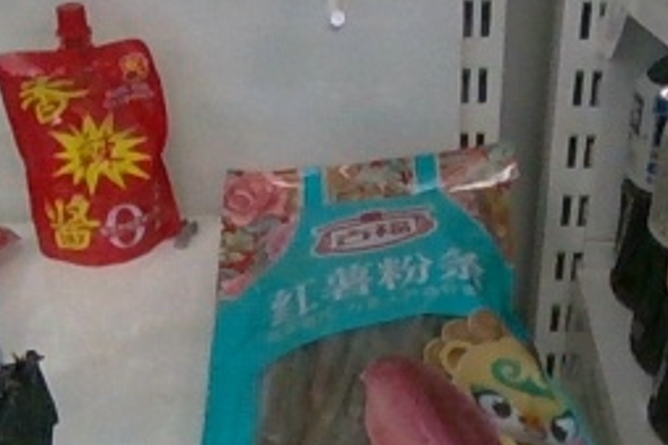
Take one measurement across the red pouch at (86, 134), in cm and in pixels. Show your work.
True span ≈ 9.5 cm
Edge pixels: (20, 152), (168, 113)
Span in the image = √((168 − 20)² + (152 − 113)²) = 153 px
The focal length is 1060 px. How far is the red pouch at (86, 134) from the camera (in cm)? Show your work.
Depth = focal length × true span ÷ span in the image = 1060 × 9.5 ÷ 153 = 65.8 cm
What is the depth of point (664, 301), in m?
0.649
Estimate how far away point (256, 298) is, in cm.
63.2
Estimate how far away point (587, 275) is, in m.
0.784
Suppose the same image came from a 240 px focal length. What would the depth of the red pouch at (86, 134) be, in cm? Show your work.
Depth = focal length × true span ÷ span in the image = 240 × 9.5 ÷ 153 = 14.9 cm
